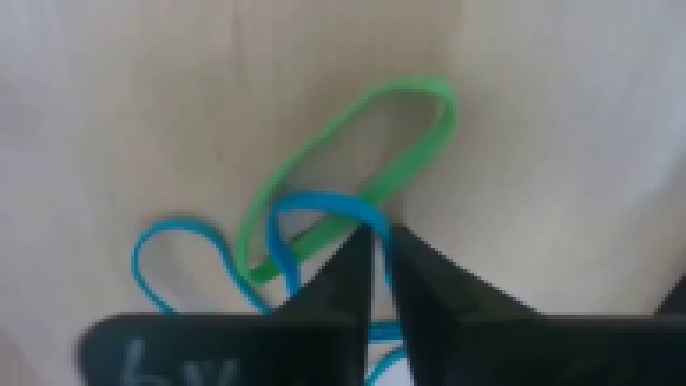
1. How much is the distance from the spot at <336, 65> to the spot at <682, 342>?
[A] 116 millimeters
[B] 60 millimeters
[B]
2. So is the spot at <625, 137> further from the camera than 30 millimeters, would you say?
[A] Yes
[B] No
[A]
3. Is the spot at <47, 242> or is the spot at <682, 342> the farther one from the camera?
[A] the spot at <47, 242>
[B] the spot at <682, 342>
[A]
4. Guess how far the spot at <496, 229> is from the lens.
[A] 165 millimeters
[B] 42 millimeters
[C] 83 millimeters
[C]
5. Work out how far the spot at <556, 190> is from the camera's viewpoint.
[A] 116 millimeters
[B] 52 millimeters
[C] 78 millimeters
[C]
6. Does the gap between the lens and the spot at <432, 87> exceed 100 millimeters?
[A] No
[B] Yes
[A]
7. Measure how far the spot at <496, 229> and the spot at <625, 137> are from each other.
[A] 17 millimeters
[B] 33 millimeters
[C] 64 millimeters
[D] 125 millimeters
[B]
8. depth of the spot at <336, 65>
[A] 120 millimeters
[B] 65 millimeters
[B]
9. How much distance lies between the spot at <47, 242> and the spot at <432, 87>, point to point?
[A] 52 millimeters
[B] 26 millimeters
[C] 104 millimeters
[C]
